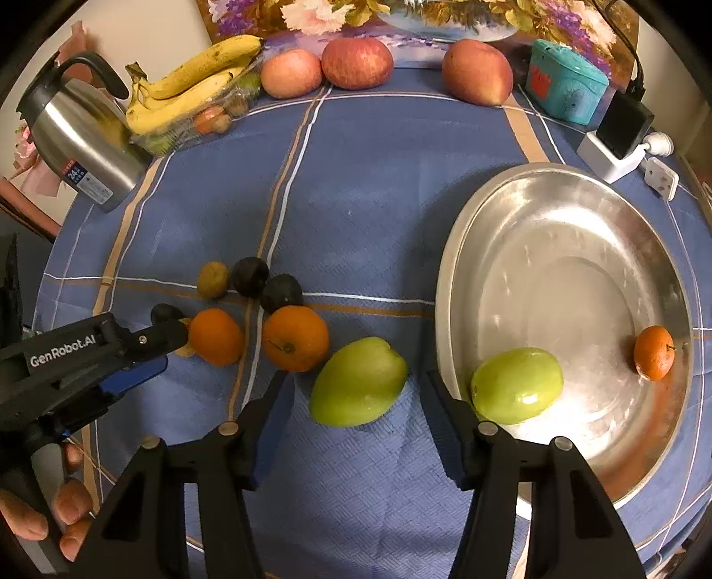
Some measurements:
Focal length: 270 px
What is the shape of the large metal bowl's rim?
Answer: Round
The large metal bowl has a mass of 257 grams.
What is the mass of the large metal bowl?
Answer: The large metal bowl has a mass of 257 grams.
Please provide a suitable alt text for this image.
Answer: A gripper is positioned over a table with a blue cloth, on which various fruits and a metal bowl are arranged.
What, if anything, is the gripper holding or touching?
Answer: Nothing apparent
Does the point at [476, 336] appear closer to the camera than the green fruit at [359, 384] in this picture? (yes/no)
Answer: No
